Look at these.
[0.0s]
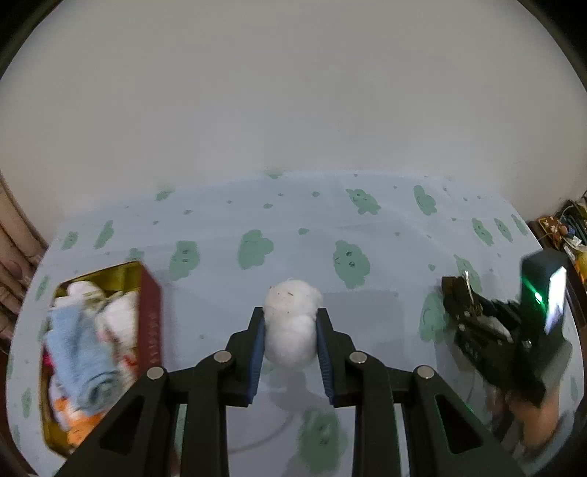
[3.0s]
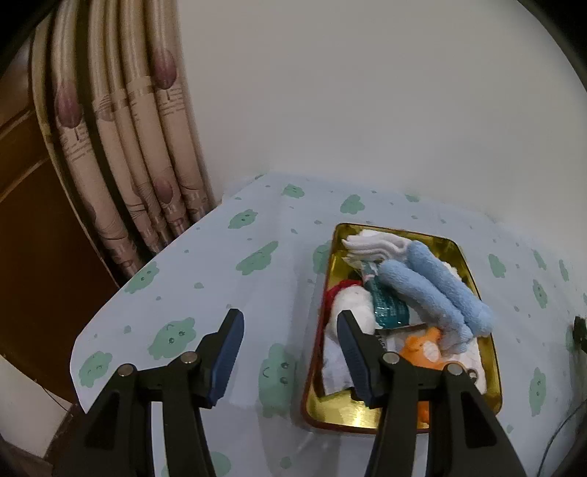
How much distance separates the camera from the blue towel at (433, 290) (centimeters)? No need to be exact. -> 15 cm
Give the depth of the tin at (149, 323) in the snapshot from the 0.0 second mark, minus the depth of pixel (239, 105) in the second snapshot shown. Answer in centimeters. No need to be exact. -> -28 cm
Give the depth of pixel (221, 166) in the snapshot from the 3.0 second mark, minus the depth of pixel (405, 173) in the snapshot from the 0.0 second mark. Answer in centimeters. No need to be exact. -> 25 cm
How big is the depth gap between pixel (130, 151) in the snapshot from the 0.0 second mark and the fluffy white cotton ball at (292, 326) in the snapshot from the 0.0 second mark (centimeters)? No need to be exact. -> 19 cm
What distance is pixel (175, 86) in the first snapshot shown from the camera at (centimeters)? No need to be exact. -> 23 cm
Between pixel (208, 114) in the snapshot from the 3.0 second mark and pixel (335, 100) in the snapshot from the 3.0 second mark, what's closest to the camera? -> pixel (335, 100) in the snapshot from the 3.0 second mark
